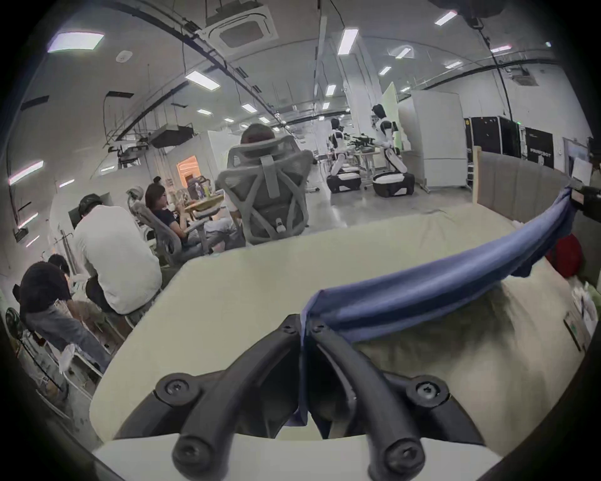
What's the z-distance of pixel (214, 150) from the camera?
Answer: 552.8 centimetres
Need depth of pixel (249, 209) from the camera.
Answer: 101.1 centimetres
Estimate the distance between the camera and pixel (194, 268).
Answer: 91.6 centimetres
Need to know if pixel (260, 351) is further from the camera than pixel (408, 148). Yes or no?
Answer: No
Is the separation between pixel (244, 362) and the camera under 2.9 centimetres? Yes or no?
Answer: No
Between pixel (214, 150) and pixel (244, 362), how far is it?
Answer: 715.7 centimetres
